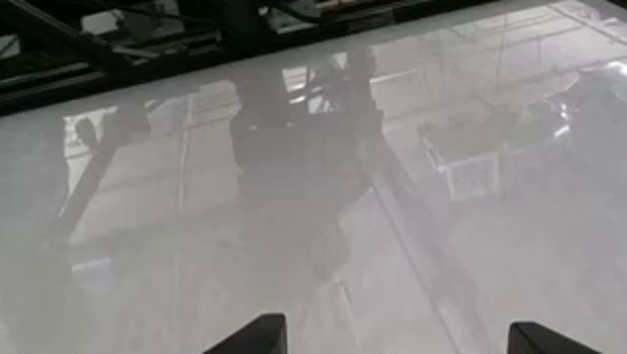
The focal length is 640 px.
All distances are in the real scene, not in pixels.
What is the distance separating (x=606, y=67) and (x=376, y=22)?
0.952 ft

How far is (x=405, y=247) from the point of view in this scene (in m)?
0.350

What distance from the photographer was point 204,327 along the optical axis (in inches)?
12.97

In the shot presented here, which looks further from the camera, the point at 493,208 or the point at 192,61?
the point at 192,61

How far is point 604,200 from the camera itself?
0.350 meters

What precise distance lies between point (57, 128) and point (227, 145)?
0.209 meters

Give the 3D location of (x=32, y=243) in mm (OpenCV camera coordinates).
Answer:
(-197, 47, 448)

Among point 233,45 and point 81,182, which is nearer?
point 81,182

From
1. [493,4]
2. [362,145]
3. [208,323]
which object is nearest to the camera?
[208,323]

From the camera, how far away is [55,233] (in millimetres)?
452

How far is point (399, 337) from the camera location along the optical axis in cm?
29.0

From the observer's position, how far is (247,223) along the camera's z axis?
412mm

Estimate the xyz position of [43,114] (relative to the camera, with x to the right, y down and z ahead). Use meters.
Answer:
(-0.278, -0.063, 0.673)

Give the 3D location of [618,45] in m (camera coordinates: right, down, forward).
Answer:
(0.257, -0.110, 0.533)

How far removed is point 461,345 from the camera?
0.278 m

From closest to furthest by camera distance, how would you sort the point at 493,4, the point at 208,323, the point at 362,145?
1. the point at 208,323
2. the point at 362,145
3. the point at 493,4

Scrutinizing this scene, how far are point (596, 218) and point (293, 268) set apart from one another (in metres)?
0.169

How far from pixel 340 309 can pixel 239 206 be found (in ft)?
0.461

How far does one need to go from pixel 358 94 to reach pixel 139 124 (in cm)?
20.4

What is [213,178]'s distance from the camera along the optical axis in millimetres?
477

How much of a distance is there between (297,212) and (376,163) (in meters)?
0.070

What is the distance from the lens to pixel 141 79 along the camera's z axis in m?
0.736

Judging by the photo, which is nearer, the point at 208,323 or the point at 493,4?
the point at 208,323
